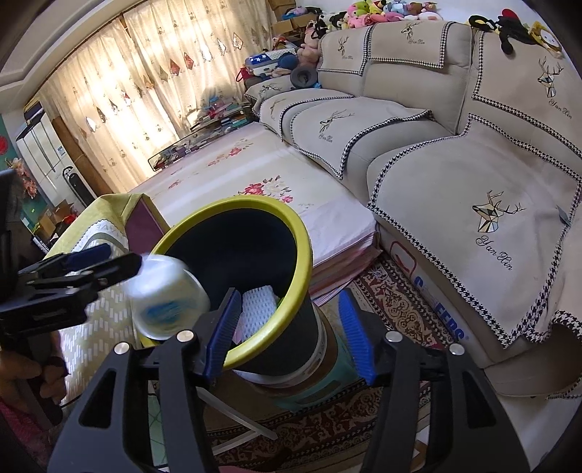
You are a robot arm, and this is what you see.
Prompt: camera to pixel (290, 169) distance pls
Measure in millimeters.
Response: 1268 millimeters

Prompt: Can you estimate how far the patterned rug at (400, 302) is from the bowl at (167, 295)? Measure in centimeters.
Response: 84.7 centimeters

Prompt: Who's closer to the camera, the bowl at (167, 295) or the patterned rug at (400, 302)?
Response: the bowl

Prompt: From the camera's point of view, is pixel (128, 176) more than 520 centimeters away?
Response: no

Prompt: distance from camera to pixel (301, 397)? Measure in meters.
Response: 0.439 meters

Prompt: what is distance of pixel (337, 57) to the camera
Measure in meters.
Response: 1.283 meters

